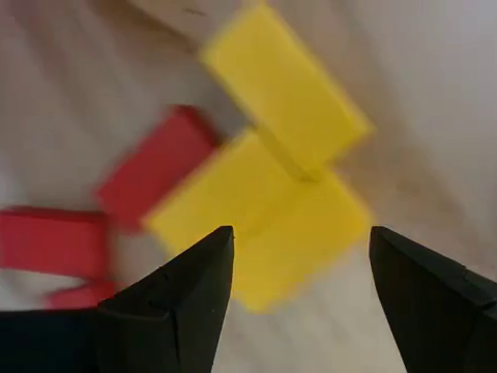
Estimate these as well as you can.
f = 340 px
### From which side of the photo should a sideways-moving cover start so that the yellow block @ (257,57) stays visible longer than the red block @ (181,143), left or right?
A) right
B) left
B

### To reach the red block @ (181,143) starting at the yellow block @ (257,57), which would be the wrong way to move in the image, left or right?
A) left
B) right
B

### If a gradient fades the image to black at its top edge, which of the yellow block @ (257,57) or the red block @ (181,143) would be dimmed more?
A) the red block
B) the yellow block
B

